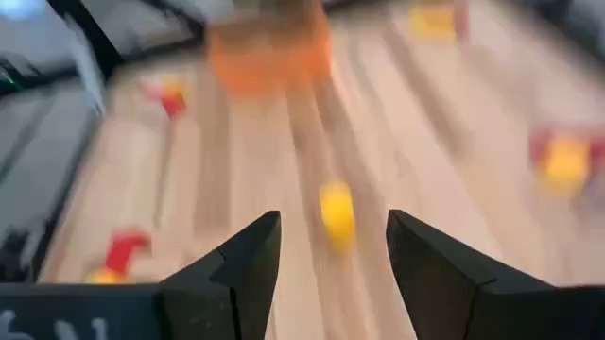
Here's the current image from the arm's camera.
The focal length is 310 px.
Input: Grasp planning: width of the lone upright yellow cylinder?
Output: roughly 0.030 meters
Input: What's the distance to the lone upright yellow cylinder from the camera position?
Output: roughly 0.277 meters
